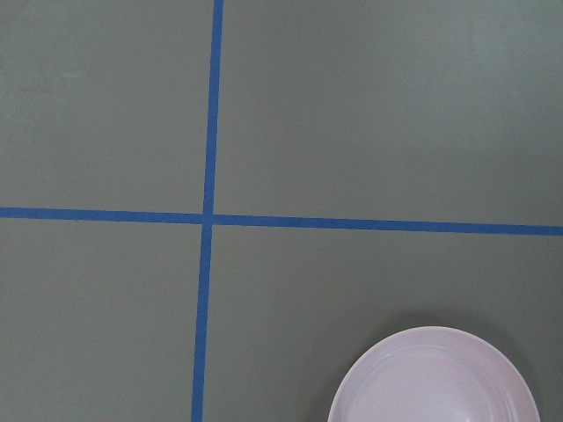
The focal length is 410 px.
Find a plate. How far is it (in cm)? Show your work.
Location: (427, 374)
Endpoints: (347, 374), (520, 374)
Size in pixels = 520 − 347 = 173 px
Actual size ≈ 16.3 cm
Distance from the camera = focal length × actual size / size in pixels = 410 × 16.3 / 173 = 38.6 cm
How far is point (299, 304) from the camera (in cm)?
39.9
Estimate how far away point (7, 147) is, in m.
0.400
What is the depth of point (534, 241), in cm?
42.6
